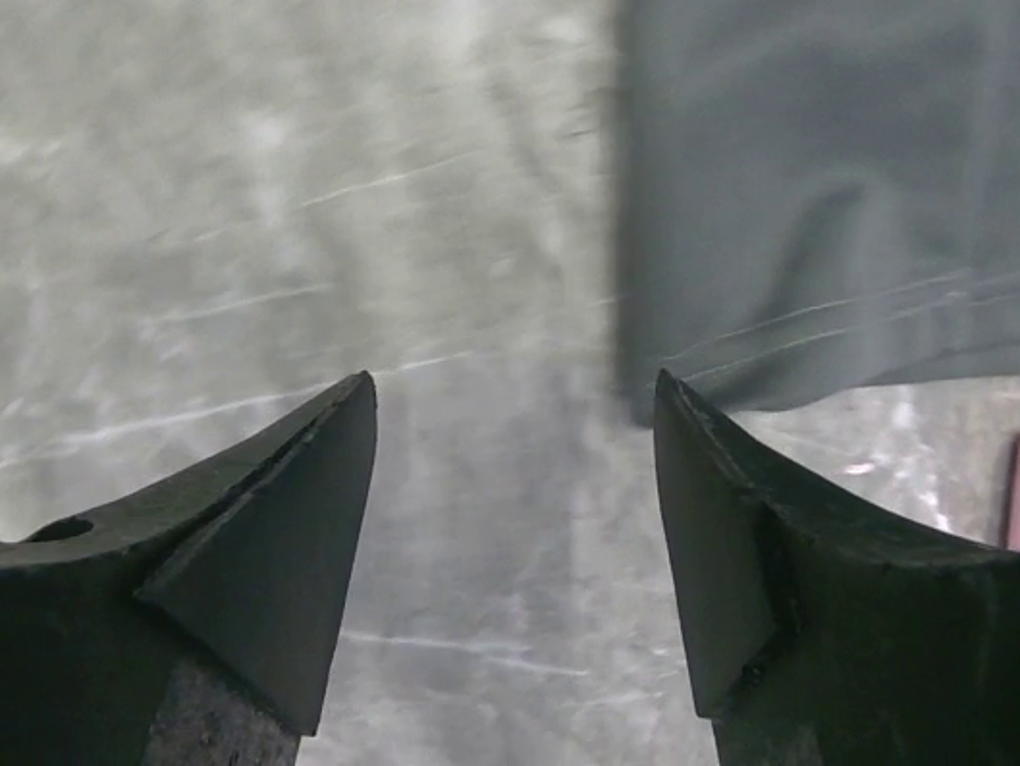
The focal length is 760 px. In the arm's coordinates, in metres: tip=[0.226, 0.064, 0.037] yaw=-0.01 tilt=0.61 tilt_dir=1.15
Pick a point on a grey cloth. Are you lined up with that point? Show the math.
Grey cloth: pixel (880, 110)
Going straight down, the gripper lands at: (482, 338)
Offset right in the image ≈ 0.100 m
Offset up in the image ≈ 0.049 m
Image right, in the arm's axes = (cos(yaw), sin(yaw)) = (cos(-0.01), sin(-0.01)) = (1.000, -0.010)
Image up, in the arm's axes = (-sin(yaw), cos(yaw)) = (0.010, 1.000)
Move = offset right · image right + offset up · image up = 0.100 · (1.000, -0.010) + 0.049 · (0.010, 1.000) = (0.100, 0.048) m
Goal = tip + move = (0.226, 0.064) + (0.100, 0.048) = (0.326, 0.112) m
Length of the move = √(0.100² + 0.048²) = 0.111 m
Lined up (within 0.02 m)? 0.111 ≥ 0.02, so no
